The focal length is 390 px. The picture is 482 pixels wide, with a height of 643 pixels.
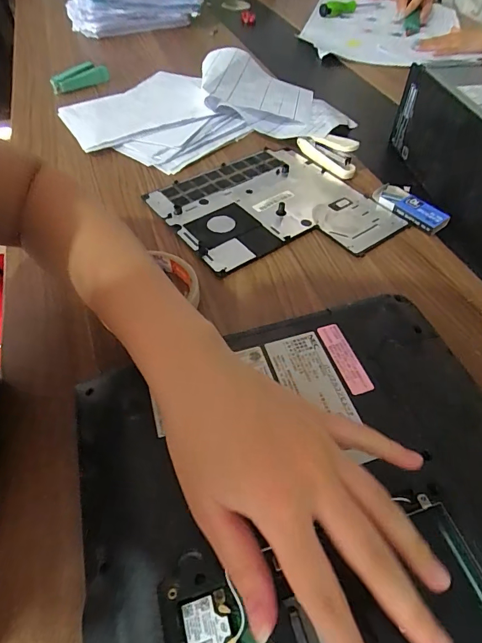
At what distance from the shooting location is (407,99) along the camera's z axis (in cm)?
46.4

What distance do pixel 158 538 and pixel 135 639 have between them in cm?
4.1

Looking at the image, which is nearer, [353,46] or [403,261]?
[403,261]

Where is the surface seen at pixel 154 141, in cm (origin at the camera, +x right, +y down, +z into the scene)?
(-11.4, -23.8, 50.9)

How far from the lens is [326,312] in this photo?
0.30 meters

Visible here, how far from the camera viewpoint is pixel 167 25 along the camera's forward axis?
0.83 metres

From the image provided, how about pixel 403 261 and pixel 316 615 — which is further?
pixel 403 261

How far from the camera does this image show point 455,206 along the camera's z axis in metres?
0.42

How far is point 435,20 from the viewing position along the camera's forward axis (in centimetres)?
79.9

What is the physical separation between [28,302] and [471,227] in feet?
1.50

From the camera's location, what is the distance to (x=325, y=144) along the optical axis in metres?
0.47

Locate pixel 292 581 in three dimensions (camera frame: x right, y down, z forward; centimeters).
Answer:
(2.2, 10.7, 16.8)

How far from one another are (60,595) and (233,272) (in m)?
0.26

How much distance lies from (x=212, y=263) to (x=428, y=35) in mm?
794

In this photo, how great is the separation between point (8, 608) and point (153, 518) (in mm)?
92

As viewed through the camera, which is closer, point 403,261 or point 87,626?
point 87,626

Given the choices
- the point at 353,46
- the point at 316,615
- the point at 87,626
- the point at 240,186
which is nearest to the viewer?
the point at 316,615

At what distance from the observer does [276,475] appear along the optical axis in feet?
0.56

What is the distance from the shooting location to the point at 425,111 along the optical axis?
1.499 feet

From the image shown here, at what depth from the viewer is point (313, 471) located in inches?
7.00

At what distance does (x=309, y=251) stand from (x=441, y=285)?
5.07 inches

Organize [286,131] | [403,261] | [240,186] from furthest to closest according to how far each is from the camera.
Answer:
[286,131], [240,186], [403,261]

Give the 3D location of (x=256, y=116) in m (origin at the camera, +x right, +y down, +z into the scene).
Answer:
(0.021, -0.281, 0.523)
